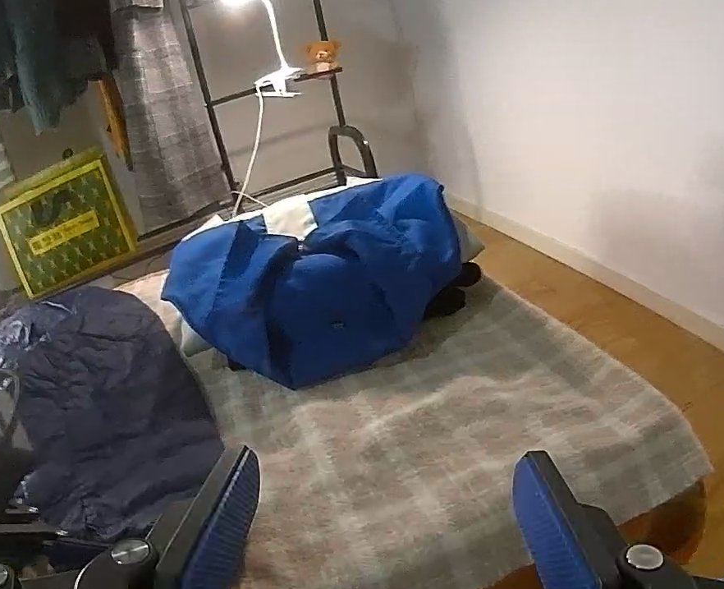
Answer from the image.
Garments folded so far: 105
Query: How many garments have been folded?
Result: So far, 105 garments have been folded.
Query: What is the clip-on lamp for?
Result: Lighting up the area around it.
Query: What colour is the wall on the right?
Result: The wall on the right is white.
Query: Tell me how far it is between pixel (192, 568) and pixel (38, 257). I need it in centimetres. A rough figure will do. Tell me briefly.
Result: Best guess: 131 cm.
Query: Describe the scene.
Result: A plaid blanket is spread out in the corner of a room with a wooden floor, with a bright blue fabric item lying over a pillow on it. Behind it stands a dark metal rack holding a lit lamp and a small teddy bear figure. Clothes hang at the left, above a green and yellow bag, and the gripper's two jaws show at the bottom.
